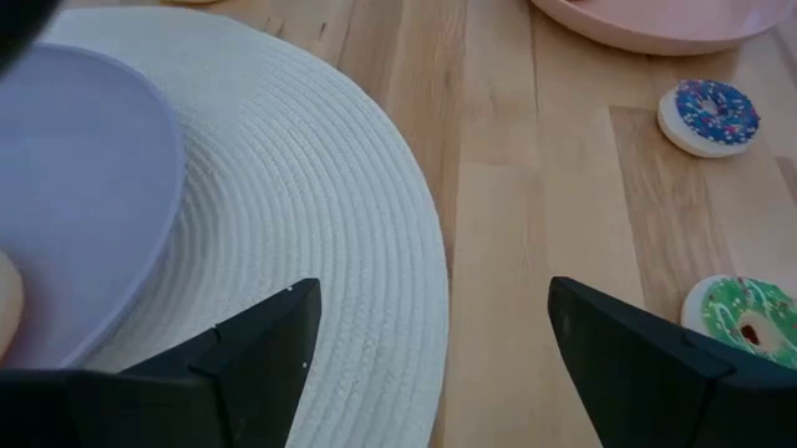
Does the robot need to move its hand up or down, as its camera sees things, to point at the small donut seen at (710, 118)? Return JSON. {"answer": "up"}
Is the lilac plate seen at (92, 159) less than 40 centimeters away from the gripper tips or not? Return JSON. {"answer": true}
left or right to line up w/ the small donut seen at (710, 118)? Return JSON. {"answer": "right"}
